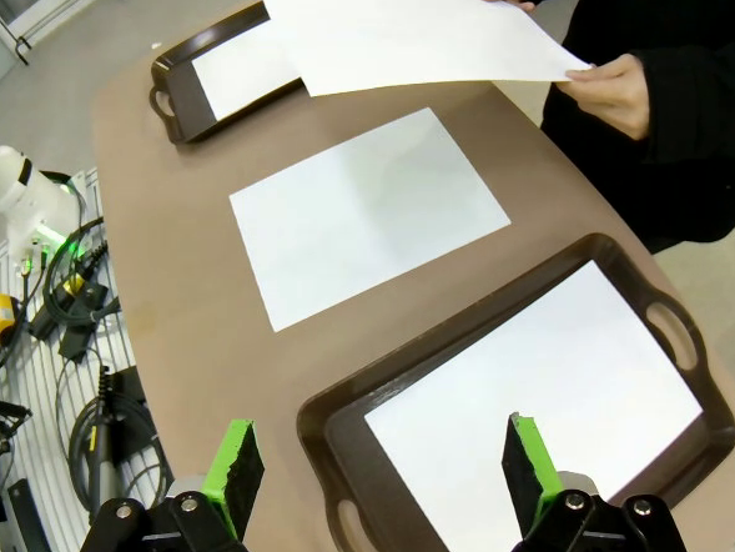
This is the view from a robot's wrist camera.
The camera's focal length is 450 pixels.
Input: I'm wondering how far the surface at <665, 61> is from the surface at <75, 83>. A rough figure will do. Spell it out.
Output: three hundred fourteen centimetres
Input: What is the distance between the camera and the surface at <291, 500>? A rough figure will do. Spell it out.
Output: forty-one centimetres
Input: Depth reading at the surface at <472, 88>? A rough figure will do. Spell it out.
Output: fifty-nine centimetres
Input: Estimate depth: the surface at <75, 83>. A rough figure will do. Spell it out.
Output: two hundred thirty-one centimetres
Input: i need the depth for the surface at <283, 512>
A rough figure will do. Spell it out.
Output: forty-one centimetres
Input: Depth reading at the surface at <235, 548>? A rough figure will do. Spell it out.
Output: eight centimetres
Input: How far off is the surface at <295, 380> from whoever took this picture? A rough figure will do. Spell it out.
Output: forty-six centimetres
